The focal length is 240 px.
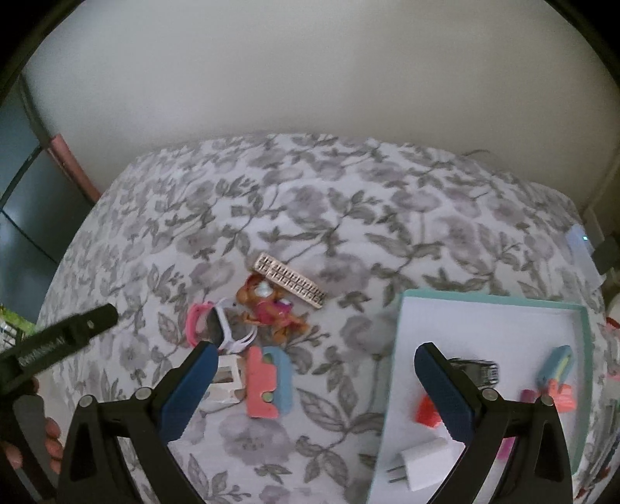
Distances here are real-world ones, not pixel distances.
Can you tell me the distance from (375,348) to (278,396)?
0.102 metres

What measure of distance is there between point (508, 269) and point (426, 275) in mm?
124

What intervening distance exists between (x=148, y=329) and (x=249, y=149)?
37.6 centimetres

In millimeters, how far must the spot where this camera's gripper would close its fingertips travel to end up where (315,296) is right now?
111

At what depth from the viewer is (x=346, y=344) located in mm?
226

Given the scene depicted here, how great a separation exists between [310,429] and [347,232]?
0.733 feet

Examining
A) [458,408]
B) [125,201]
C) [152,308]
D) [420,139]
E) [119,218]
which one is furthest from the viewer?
[125,201]

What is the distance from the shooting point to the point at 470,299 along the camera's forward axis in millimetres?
202

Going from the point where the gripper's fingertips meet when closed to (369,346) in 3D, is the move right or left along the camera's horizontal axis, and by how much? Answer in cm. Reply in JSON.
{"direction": "right", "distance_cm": 5.2}

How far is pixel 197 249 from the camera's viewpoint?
1.029ft

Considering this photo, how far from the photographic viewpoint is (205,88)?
387 millimetres

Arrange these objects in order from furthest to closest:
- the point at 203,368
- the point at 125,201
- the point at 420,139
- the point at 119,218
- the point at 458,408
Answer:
the point at 125,201, the point at 119,218, the point at 420,139, the point at 203,368, the point at 458,408

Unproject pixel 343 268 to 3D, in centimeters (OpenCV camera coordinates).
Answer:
(3.3, -0.5, 26.5)

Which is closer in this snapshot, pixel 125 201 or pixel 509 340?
pixel 509 340

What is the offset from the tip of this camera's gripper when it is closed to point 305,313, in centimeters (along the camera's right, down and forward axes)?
(-1.0, 0.5, 11.8)

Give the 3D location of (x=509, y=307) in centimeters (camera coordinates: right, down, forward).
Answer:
(22.4, 4.0, 20.4)

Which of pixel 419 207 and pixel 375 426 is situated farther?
pixel 419 207

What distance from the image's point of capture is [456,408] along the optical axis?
2.53 inches

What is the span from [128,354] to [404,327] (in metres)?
0.356

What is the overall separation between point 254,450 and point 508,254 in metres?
0.380

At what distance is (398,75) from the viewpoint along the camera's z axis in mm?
286

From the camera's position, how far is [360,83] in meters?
0.323

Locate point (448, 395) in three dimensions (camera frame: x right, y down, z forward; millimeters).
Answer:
(51, 46, 72)

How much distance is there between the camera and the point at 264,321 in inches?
8.64

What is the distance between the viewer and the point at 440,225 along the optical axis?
0.274 m

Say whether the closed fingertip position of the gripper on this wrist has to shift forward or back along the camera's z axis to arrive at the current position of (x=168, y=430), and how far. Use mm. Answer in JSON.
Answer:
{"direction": "back", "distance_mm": 73}
